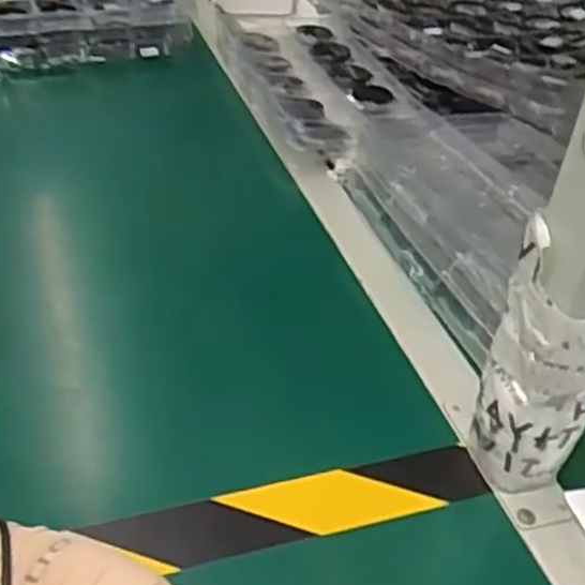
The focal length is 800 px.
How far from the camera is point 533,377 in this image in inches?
16.58

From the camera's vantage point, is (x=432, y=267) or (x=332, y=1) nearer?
(x=432, y=267)

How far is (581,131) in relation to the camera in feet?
1.20

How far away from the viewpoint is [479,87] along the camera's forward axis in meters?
0.78

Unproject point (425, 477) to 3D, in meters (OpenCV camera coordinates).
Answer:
(0.079, 0.110, 0.478)

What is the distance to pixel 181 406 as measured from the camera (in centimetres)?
80.6

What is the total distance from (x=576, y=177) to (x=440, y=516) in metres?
0.21

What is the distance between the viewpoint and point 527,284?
1.346 feet

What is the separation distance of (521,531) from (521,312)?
0.13 metres

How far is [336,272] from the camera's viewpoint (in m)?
0.68

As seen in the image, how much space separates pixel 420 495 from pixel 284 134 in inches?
15.38

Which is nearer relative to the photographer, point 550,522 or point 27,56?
point 550,522

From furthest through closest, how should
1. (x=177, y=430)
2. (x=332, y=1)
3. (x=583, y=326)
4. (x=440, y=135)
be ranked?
1. (x=332, y=1)
2. (x=177, y=430)
3. (x=440, y=135)
4. (x=583, y=326)

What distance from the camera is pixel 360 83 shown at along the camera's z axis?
2.746 ft

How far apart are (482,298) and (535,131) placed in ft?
0.74

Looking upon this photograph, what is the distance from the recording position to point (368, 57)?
883mm

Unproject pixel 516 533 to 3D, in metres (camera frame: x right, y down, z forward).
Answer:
(0.128, 0.137, 0.460)

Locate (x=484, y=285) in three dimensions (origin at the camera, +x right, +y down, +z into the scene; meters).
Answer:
(0.132, -0.005, 0.547)

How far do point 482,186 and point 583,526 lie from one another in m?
0.28

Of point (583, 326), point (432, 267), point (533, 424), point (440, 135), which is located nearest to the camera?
point (583, 326)

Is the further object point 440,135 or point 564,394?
point 440,135

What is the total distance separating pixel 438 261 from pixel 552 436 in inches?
7.03

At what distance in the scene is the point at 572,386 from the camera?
41.3 centimetres
